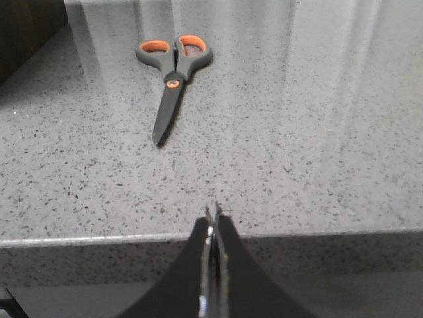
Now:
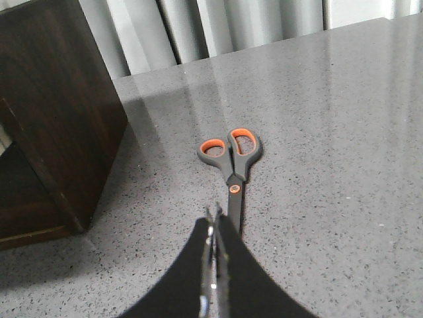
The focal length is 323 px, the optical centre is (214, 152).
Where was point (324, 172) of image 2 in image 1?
[275, 83]
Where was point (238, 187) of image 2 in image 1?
[177, 82]
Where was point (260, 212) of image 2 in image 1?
[198, 109]
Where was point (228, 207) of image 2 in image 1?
[161, 101]
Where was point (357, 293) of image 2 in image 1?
[295, 186]
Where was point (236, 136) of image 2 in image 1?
[184, 44]
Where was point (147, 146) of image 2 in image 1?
[77, 42]
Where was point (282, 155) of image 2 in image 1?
[233, 65]
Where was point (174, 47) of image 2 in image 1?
out of view
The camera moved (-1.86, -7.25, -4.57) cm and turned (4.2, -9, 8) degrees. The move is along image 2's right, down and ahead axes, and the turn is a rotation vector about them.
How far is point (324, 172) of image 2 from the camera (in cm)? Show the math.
In image 1: (275, 83)
Lens distortion: small
With the camera's turn undone = (275, 83) rotated by (-4.2, 9, -8) degrees = (319, 94)
Disparity in y = 94 - 172 = -78 px
Pixels from centre = 94 - 152 = -58 px
Depth = (focal length * move down - pixels from centre * move ahead) / disparity = (323 * (-7.25) - (-58) * (-4.57)) / (-78) = (-2341.75 - 265.06) / (-78) = -2606.81 / (-78) = 33.4 cm
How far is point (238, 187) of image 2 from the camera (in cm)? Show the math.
In image 1: (177, 82)
Lens distortion: small
With the camera's turn undone = (177, 82) rotated by (-4.2, 9, -8) degrees = (220, 109)
Disparity in y = 109 - 187 = -78 px
Pixels from centre = 109 - 152 = -43 px
Depth = (focal length * move down - pixels from centre * move ahead) / disparity = (323 * (-7.25) - (-43) * (-4.57)) / (-78) = (-2341.75 - 196.51) / (-78) = -2538.26 / (-78) = 32.5 cm
